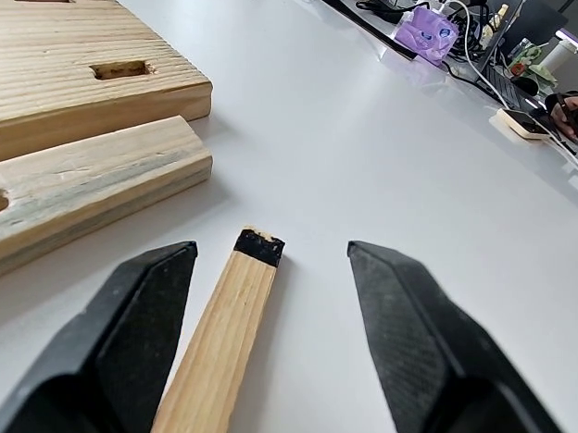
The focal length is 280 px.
more distant: the spot at pixel <157, 386> or the spot at pixel <9, 11>:
The spot at pixel <9, 11>.
proximity winner the spot at pixel <46, 291> vs the spot at pixel <186, 88>:
The spot at pixel <46, 291>.
the spot at pixel <207, 168> distance from lens:
0.16m.
proximity winner the spot at pixel <158, 257> vs the spot at pixel <339, 424>:
The spot at pixel <158, 257>.
true distance the spot at pixel <186, 88> to the spot at pixel <207, 168>:
0.06m.
the spot at pixel <158, 257> to the spot at pixel <46, 291> straight line:
0.07m.
